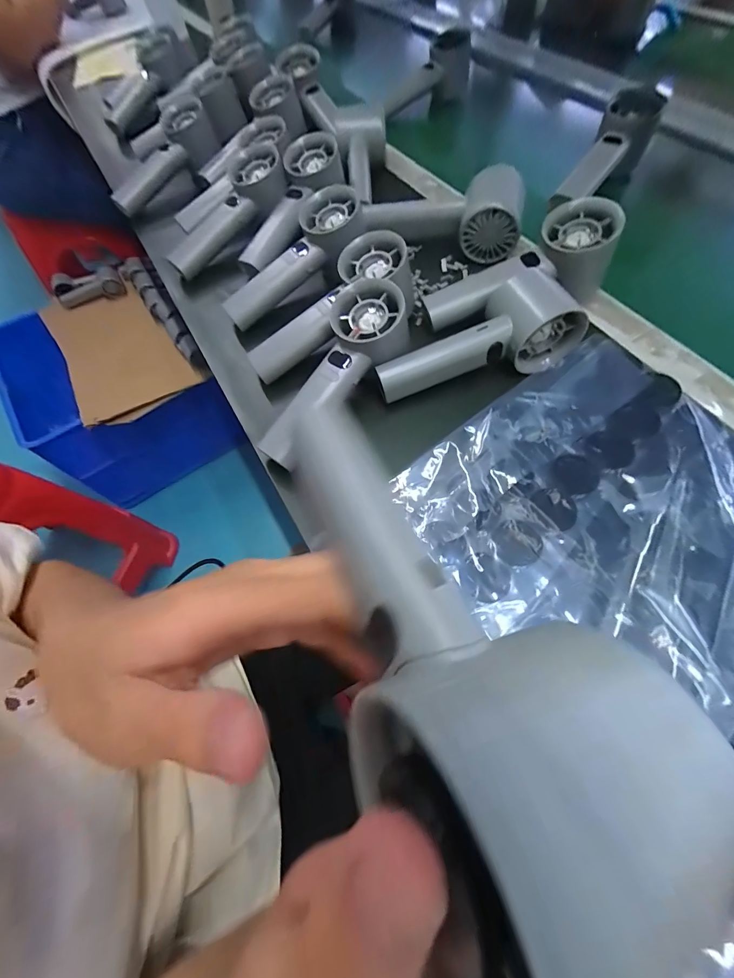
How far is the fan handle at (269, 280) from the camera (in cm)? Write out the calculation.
Edges: (231, 319), (319, 248)
Physical span ≈ 10.9 cm
Span in pixels = √((319 - 231)² + (319 - 248)²) = 113 px
Focal length ≈ 370 px
Depth = focal length × physical span / span in pixels = 370 × 10.9 / 113 = 35.7 cm
